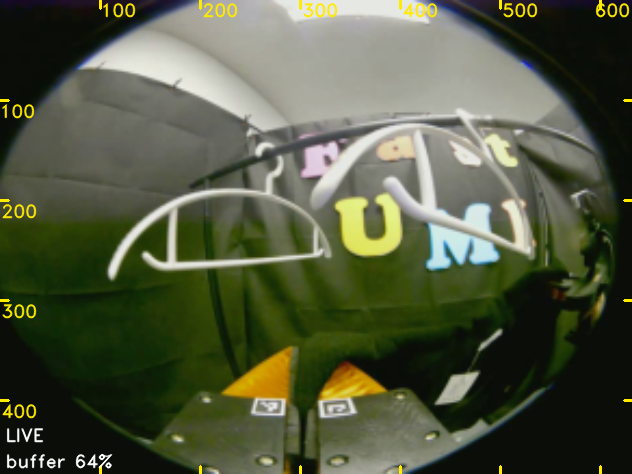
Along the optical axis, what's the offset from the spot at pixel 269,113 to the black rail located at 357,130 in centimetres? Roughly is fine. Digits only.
-181
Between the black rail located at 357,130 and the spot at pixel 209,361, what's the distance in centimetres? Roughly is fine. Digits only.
104
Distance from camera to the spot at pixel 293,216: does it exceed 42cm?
Yep
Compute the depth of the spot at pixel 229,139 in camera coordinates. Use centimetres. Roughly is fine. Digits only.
108
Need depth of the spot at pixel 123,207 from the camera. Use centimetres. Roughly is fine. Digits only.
50
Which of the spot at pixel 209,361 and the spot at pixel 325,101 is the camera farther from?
spot at pixel 325,101
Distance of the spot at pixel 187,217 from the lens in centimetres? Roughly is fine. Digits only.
78
